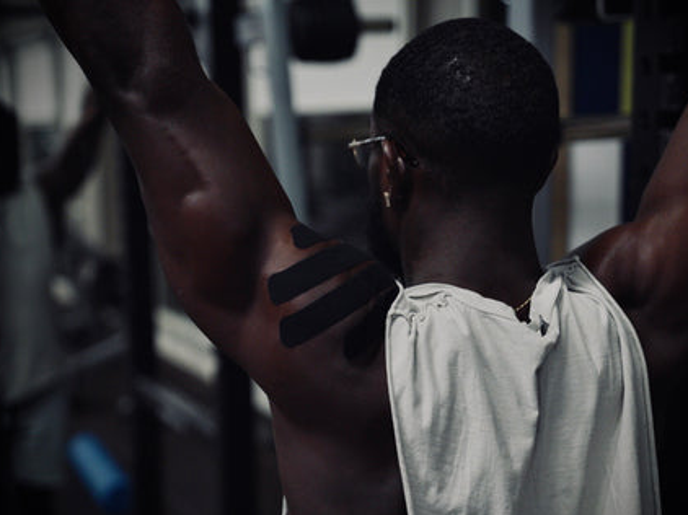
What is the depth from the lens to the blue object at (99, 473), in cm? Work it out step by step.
Edges: (75, 434), (125, 512)
Physical size parallel to the image plane ~ 37.2 cm
Apparent size = sqrt((125 - 75)**2 + (512 - 434)**2) = 93 px
Focal length ~ 770 px
Distance = focal length * physical size / apparent size = 770 * 37.2 / 93 = 308.0 cm
